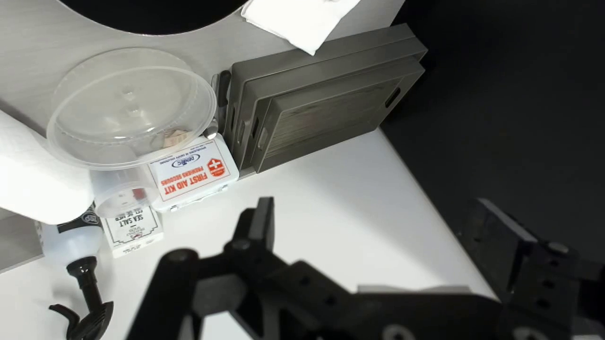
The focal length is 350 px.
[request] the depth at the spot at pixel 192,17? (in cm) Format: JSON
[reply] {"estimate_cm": 38.4}
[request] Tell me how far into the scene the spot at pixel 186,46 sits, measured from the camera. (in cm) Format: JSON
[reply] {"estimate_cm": 54.6}
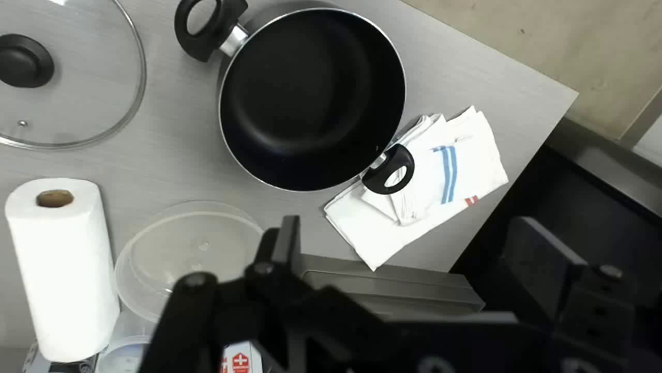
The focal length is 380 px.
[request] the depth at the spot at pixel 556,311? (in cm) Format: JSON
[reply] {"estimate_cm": 13.0}
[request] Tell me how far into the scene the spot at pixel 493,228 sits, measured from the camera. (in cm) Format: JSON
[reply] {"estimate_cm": 89.5}
